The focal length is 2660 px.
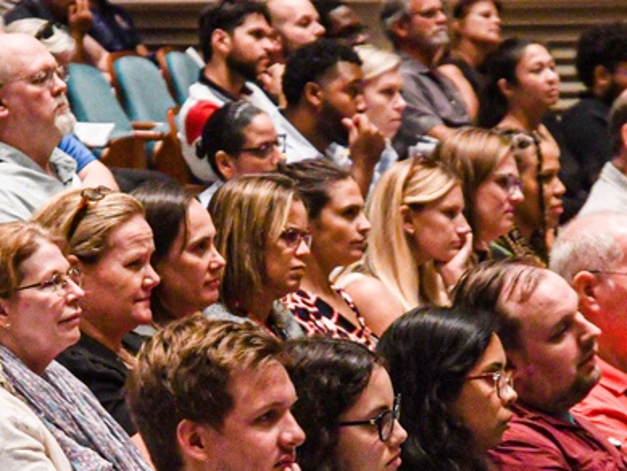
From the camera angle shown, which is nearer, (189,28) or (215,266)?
(215,266)

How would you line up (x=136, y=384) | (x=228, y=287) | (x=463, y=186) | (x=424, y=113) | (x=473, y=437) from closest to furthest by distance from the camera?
(x=136, y=384) < (x=473, y=437) < (x=228, y=287) < (x=463, y=186) < (x=424, y=113)

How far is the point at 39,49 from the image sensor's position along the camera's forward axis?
18.8ft

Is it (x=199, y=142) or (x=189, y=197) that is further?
(x=199, y=142)

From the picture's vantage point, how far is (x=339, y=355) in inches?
161

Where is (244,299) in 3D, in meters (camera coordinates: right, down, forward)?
(-0.14, 0.13, 5.37)

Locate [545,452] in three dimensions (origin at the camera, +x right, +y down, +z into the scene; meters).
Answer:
(0.42, 0.39, 4.81)

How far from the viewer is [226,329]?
3.67 m

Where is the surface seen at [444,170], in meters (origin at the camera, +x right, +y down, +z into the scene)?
(0.32, -0.16, 6.59)

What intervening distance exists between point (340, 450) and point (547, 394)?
1.05m

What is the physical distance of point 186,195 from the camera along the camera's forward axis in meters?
5.14

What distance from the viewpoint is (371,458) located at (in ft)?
13.2

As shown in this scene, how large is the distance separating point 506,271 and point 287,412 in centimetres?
146

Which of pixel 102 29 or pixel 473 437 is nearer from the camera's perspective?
pixel 473 437

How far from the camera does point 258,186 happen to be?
215 inches

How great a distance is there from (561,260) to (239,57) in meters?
2.95

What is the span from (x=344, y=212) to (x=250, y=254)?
0.63 metres

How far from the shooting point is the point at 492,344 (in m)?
4.60

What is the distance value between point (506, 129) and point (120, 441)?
405cm

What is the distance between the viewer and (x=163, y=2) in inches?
464

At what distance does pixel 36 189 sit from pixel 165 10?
6.47m

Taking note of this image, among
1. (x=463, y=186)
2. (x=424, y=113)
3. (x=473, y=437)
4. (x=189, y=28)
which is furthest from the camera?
(x=189, y=28)

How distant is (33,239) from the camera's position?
430cm
